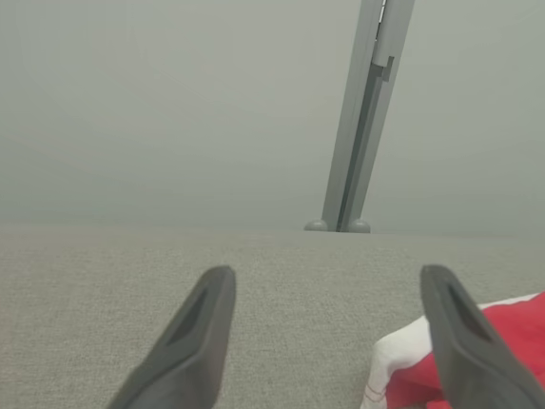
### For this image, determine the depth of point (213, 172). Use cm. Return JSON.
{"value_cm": 68.0}

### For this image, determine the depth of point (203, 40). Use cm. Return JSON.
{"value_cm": 60.9}

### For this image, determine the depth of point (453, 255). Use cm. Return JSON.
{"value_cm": 41.8}

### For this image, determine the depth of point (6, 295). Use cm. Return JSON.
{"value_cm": 29.9}

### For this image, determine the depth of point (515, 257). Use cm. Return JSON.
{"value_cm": 44.1}

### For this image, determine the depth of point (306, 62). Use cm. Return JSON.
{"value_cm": 63.6}

